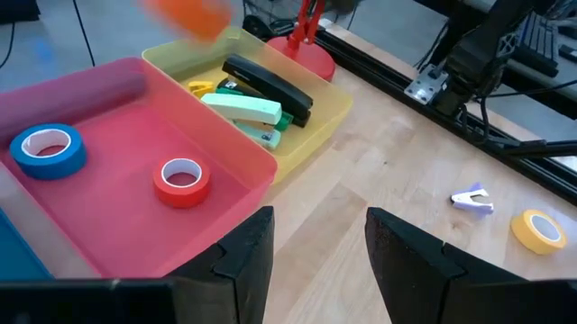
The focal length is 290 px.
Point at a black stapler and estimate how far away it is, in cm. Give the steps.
Position in the image: (271, 83)
Opposite edges: (229, 56), (310, 116)
Span in the image = sqrt((310 - 229)^2 + (116 - 56)^2) = 101 px
Real span: about 15.2 cm
Depth = focal length * real span / span in the image = 290 * 15.2 / 101 = 43.6 cm
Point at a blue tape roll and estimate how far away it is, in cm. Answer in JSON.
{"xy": [50, 148], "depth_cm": 32.7}
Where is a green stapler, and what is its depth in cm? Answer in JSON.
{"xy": [245, 108], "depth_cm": 38.3}
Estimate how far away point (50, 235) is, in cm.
28.0
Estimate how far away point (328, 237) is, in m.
0.349
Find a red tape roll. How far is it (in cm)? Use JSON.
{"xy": [182, 181], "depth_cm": 34.8}
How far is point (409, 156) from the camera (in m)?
0.485
